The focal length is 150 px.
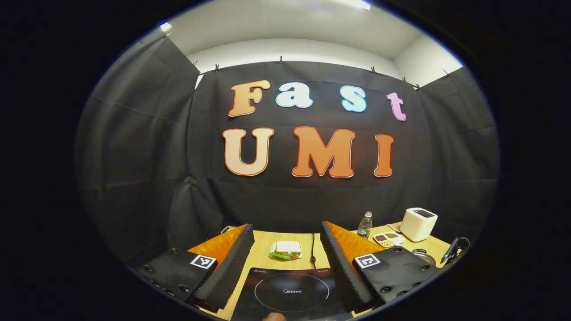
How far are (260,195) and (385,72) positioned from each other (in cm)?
153.6

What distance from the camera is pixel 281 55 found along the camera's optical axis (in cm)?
90.8

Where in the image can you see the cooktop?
[290, 294]

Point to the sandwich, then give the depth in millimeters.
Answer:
(286, 250), 486 millimeters

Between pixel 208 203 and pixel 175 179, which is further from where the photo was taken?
pixel 208 203

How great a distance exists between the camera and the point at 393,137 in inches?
27.03

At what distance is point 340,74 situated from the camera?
2.428 ft

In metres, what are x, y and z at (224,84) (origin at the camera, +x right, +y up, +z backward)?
(-0.426, 0.612, -0.811)

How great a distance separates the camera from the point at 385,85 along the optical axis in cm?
68.8

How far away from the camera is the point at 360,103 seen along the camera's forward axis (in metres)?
0.725

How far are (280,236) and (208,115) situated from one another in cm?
95.6

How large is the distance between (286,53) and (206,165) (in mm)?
1238

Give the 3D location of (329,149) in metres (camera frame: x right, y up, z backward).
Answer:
(0.239, 0.069, -0.735)

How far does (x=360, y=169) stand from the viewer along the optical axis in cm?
71.3

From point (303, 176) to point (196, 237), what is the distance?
82.4 cm

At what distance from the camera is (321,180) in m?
0.748

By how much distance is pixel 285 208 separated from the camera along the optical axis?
77.6 cm
